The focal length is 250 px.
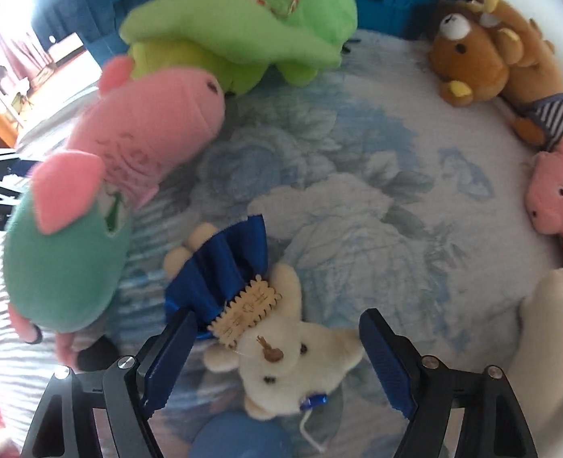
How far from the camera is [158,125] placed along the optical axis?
0.322 feet

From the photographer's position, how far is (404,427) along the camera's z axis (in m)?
0.103

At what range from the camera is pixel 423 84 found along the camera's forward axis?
23.0 cm

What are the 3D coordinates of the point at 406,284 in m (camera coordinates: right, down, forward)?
(0.079, 0.034, 0.140)

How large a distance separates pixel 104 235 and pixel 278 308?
0.095m

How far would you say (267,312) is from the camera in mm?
96

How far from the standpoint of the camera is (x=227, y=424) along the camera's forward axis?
0.102 m

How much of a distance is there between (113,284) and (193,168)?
0.099 meters

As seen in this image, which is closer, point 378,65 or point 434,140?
point 434,140

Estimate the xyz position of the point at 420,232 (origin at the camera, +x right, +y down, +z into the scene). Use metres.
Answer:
(0.097, 0.001, 0.155)

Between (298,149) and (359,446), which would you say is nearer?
(359,446)

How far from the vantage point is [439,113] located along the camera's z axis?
209 mm

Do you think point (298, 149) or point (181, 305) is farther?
point (298, 149)

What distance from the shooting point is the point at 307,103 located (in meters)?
0.201

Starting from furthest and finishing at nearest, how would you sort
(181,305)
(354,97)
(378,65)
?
1. (378,65)
2. (354,97)
3. (181,305)

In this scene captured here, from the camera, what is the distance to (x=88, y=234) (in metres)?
0.094

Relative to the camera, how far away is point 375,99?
0.686ft

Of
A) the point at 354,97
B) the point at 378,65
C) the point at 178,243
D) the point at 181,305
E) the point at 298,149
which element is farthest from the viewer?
the point at 378,65

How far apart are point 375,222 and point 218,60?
14.5 centimetres

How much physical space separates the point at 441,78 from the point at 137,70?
33.2 cm

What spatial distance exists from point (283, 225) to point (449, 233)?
12.4 cm

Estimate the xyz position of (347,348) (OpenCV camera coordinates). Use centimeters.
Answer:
(2.8, 5.0, 9.4)

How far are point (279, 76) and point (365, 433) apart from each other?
0.992 feet
